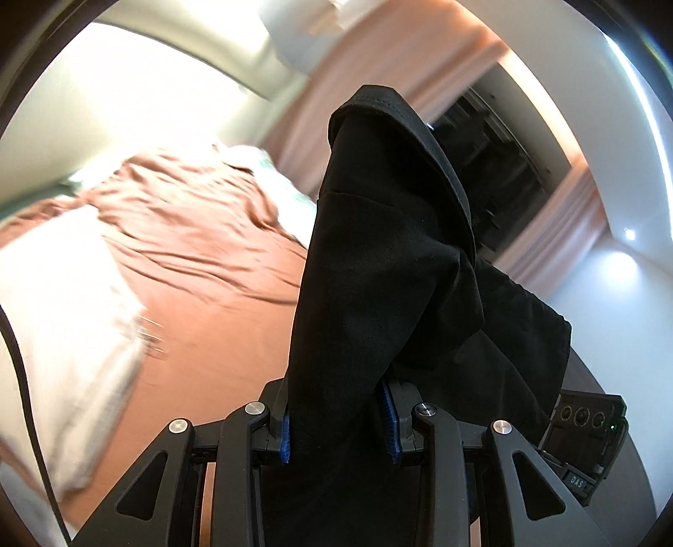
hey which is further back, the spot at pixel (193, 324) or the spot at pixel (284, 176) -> The spot at pixel (284, 176)
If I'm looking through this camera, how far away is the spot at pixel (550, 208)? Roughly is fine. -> 1362 mm
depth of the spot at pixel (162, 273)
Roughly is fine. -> 448 mm
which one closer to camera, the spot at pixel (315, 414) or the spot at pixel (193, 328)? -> The spot at pixel (315, 414)
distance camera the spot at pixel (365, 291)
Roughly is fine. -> 84 mm
